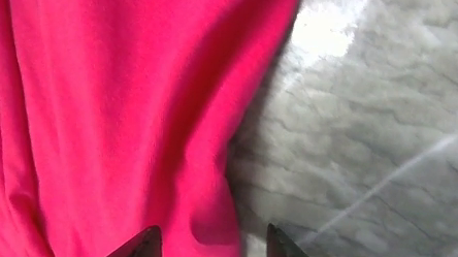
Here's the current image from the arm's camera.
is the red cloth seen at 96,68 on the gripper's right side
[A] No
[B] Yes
A
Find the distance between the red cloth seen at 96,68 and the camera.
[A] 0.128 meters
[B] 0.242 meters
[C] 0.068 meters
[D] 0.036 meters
A
